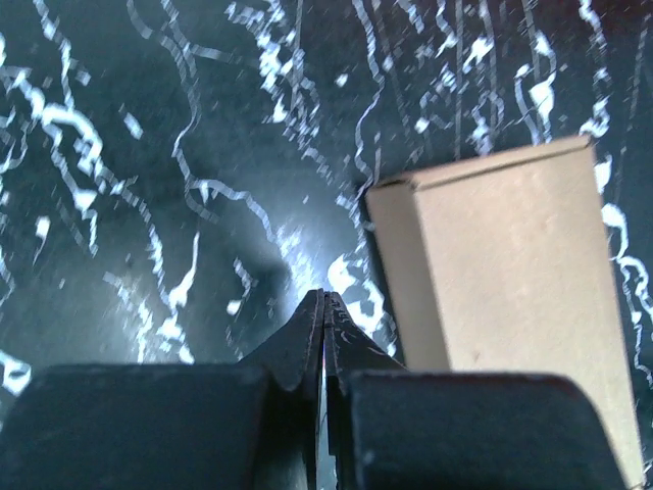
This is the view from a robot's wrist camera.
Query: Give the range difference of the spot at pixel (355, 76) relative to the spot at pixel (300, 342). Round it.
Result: 4 inches.
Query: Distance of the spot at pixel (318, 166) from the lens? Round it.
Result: 8 inches.
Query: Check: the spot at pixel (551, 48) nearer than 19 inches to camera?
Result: Yep.
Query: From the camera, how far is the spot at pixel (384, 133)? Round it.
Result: 8 inches.
